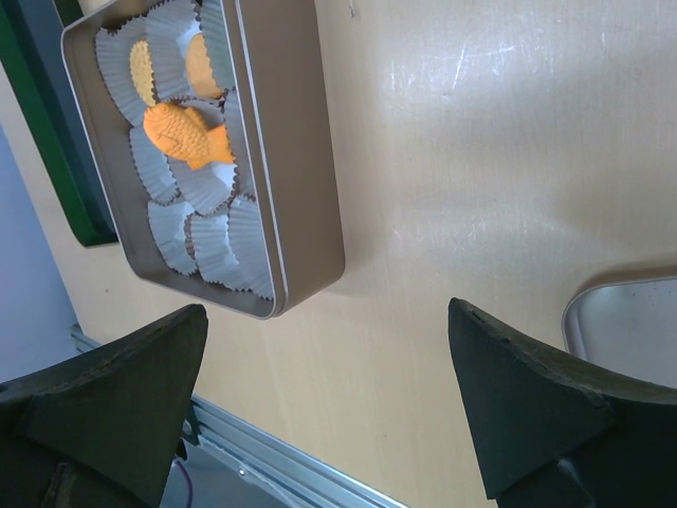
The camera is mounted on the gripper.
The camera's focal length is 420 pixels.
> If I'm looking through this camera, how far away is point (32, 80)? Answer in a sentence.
It's about 442 millimetres away.
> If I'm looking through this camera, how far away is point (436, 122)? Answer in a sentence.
It's about 197 millimetres away.
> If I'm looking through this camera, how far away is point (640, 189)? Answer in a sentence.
It's about 156 millimetres away.
